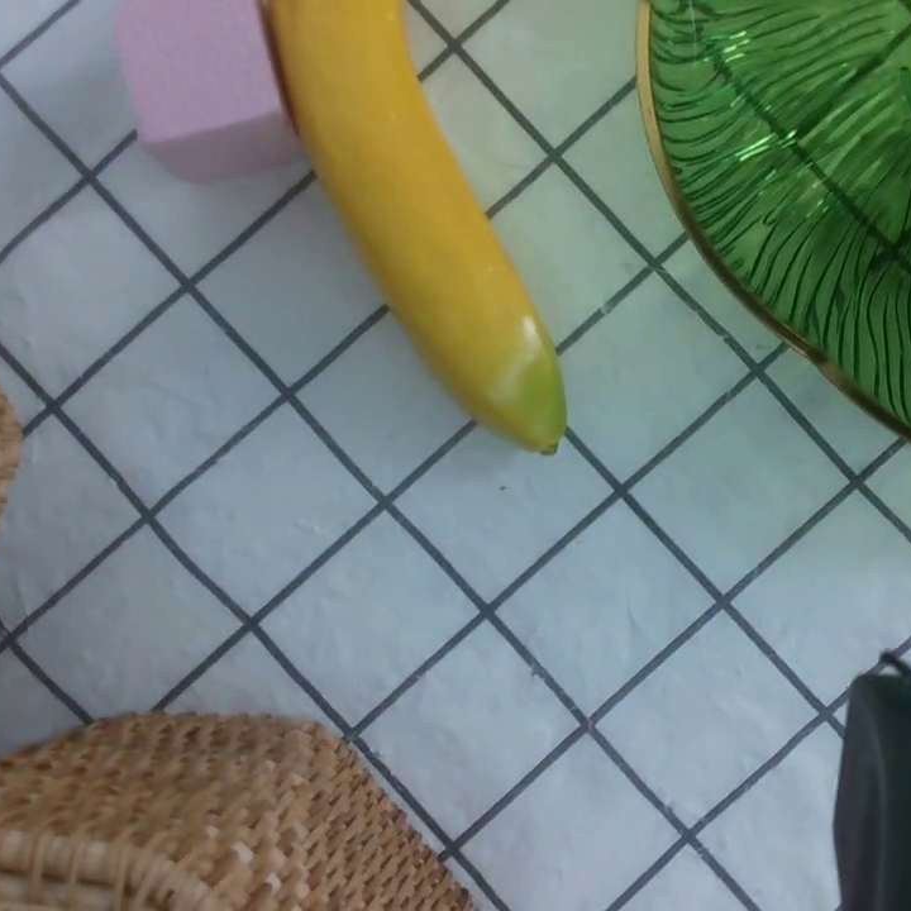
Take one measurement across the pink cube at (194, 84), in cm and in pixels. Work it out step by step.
Actual size ≈ 3.7 cm
Opposite edges: (130, 102), (273, 63)
Size in the image = sqrt((273 - 130)^2 + (102 - 63)^2) = 148 px
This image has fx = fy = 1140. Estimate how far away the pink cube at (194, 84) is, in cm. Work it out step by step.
Depth = focal length * actual size / size in the image = 1140 * 3.7 / 148 = 28.5 cm
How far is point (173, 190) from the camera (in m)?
0.316
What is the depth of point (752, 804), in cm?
30.3
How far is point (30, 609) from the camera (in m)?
0.313
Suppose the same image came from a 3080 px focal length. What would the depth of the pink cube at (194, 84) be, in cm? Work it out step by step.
Depth = focal length * actual size / size in the image = 3080 * 3.7 / 148 = 77.0 cm
